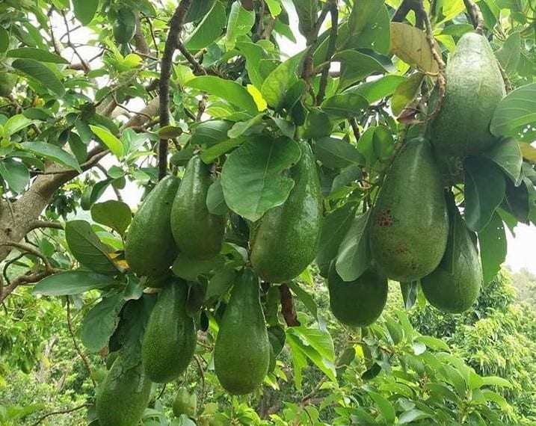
Longest visible extent of the avocado with brown spots @ [410, 215] in inches? Format: JSON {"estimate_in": 7}
What's the grasp width for the green leaf @ [259, 176] in inches? Format: JSON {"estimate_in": 3}
From where the camera stands, is the dark green leaf @ [72, 283] or the green leaf @ [259, 176] closer? Format: JSON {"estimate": "green leaf"}
Guess the length of the green avocado @ [290, 226]. Answer in inches. Format: JSON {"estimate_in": 7}
Hey, how wide's the avocado with brown spots @ [410, 215] in inches? Format: JSON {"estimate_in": 4}
Set the gripper width for the green avocado @ [290, 226]: how wide is it in inches? Format: JSON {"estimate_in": 3}
